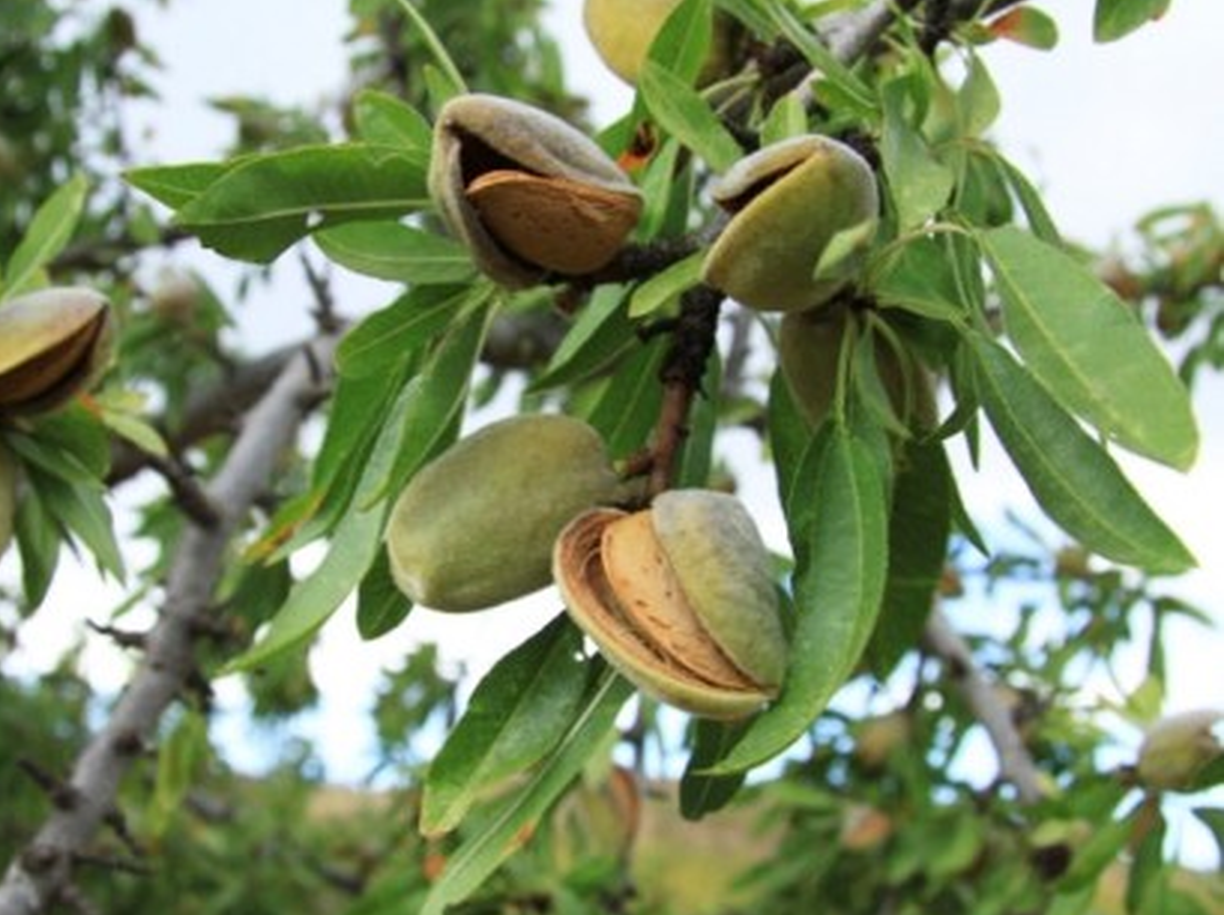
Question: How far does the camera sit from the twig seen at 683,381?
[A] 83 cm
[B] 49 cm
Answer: [B]

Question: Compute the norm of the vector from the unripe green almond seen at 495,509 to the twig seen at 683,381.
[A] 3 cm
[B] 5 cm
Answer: [B]

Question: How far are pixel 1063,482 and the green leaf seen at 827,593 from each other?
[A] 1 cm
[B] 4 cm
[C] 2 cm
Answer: [B]

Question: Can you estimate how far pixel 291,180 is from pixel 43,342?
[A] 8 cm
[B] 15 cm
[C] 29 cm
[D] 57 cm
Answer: [A]

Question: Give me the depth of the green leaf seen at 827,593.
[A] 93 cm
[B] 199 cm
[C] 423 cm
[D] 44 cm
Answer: [D]

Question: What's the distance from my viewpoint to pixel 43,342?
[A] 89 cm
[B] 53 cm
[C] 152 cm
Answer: [B]

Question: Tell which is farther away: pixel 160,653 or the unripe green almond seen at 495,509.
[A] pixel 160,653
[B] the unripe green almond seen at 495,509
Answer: [A]

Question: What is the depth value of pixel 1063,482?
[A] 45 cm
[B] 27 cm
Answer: [A]

